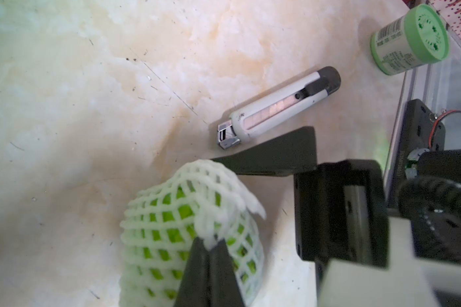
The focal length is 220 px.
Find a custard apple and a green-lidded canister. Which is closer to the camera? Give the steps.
Custard apple: pixel (178, 228), depth ~ 9.3 cm
Green-lidded canister: pixel (408, 40), depth ~ 25.7 cm
Compare the depths: 9.3 < 25.7
Answer: custard apple
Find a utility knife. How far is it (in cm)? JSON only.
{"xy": [277, 105], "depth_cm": 20.7}
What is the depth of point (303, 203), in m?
0.15
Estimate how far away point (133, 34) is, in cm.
17.8
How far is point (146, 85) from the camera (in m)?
0.17
